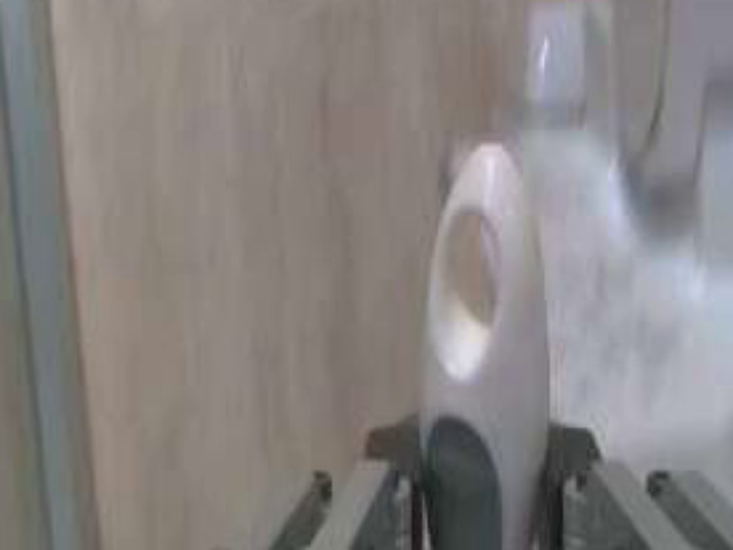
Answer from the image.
From where the picture was taken, pixel column 309, row 78 is about six hundred ninety-two millimetres away.
From where the picture was taken, pixel column 250, row 163 is about six hundred ninety millimetres away.
From where the picture was taken, pixel column 184, row 62 is about six hundred eighty-two millimetres away.
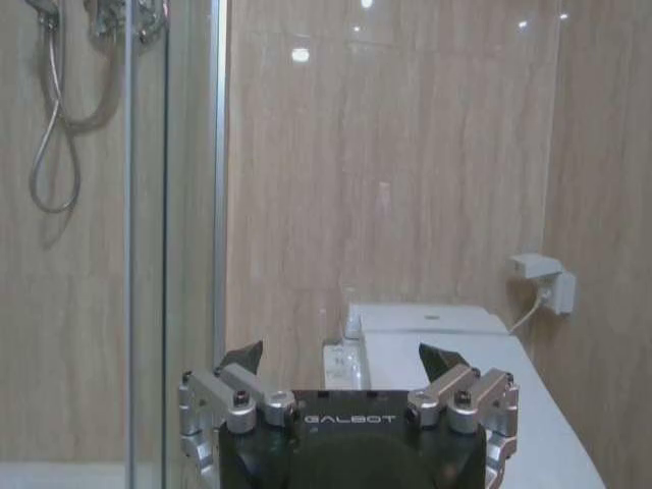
From where the picture was taken, pixel column 489, row 226 is about one thousand seventy-three millimetres away.
From where the picture was taken, pixel column 505, row 251 is about one thousand seventy-two millimetres away.
From where the picture was taken, pixel column 441, row 104 is about one thousand fifty-nine millimetres away.
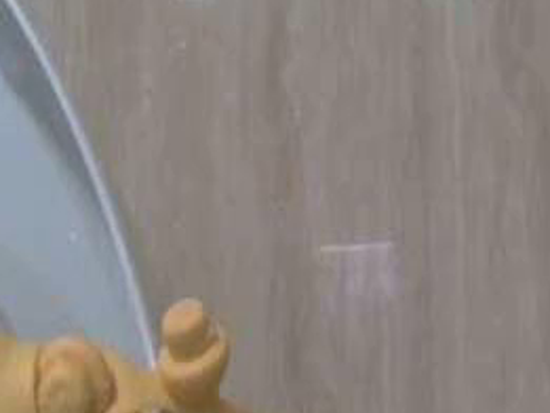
From where the picture was taken, pixel column 237, row 285 is about five hundred forty-three millimetres away.
From where the picture was taken, pixel column 213, row 283 is about five hundred forty-five millimetres away.
From where the picture was taken, pixel column 418, row 81 is about five hundred fifty-four millimetres away.
